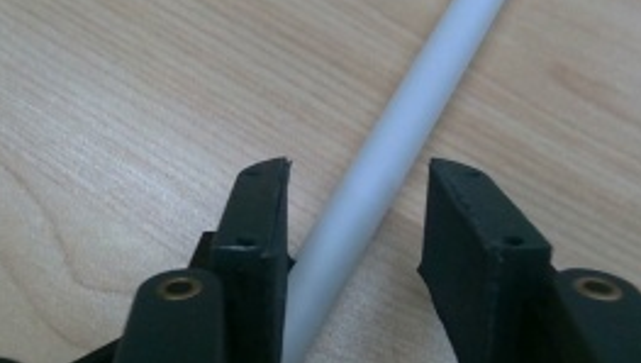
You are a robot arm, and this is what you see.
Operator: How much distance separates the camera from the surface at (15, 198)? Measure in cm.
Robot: It's 11.8 cm away.
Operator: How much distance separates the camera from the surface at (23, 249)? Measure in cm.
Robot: It's 11.4 cm away.
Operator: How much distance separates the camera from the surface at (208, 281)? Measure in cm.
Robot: It's 6.9 cm away.
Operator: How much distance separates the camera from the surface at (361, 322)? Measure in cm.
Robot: It's 11.3 cm away.
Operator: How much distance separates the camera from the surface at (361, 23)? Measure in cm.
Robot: It's 14.2 cm away.
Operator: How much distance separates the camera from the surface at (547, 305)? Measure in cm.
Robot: It's 6.9 cm away.
